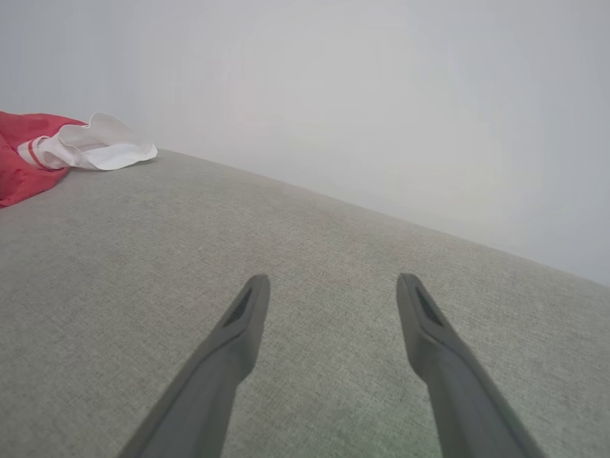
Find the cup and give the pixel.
not found
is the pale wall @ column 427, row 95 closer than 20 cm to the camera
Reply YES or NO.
NO
